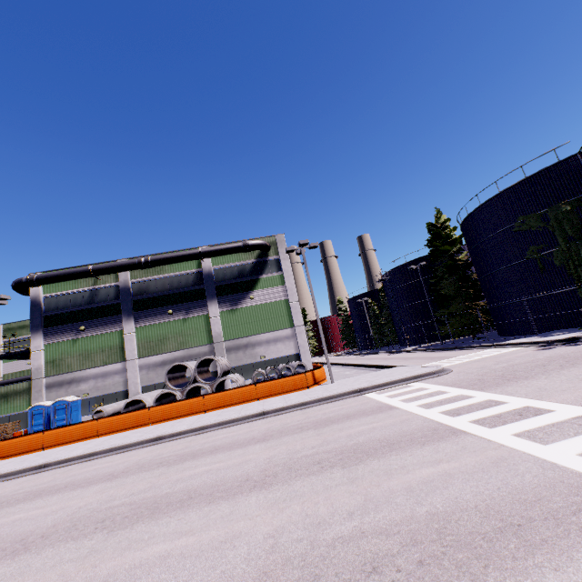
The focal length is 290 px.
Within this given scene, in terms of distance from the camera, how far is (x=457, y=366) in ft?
55.5

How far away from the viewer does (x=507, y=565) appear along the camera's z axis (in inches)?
126

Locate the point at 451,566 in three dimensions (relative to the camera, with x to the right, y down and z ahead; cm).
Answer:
(185, 316, 335)

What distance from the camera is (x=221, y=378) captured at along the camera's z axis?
846 inches

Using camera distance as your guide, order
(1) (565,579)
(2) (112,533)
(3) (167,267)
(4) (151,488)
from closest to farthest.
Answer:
(1) (565,579), (2) (112,533), (4) (151,488), (3) (167,267)

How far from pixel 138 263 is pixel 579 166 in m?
36.4

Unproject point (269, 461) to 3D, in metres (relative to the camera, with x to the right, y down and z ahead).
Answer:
(-0.59, 4.69, 8.01)

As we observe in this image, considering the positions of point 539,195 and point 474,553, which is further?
point 539,195

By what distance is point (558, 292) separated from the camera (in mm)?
22125

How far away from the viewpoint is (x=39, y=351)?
2644cm

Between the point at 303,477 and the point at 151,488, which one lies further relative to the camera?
the point at 151,488

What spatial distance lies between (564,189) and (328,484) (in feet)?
90.0

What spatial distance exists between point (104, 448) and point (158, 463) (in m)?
5.35

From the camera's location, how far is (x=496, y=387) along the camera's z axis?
10594 mm

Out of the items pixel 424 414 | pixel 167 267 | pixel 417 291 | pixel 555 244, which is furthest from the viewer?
pixel 417 291

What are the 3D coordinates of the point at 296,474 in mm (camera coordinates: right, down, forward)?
(138, 4273, 6785)

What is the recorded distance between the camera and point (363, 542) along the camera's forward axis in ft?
13.3

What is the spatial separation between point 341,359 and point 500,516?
155 feet

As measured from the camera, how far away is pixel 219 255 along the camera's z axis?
29016 mm

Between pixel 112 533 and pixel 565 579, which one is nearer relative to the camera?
pixel 565 579

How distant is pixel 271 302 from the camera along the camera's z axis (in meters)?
29.6

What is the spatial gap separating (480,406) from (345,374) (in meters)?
18.7

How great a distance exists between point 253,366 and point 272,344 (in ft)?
9.04
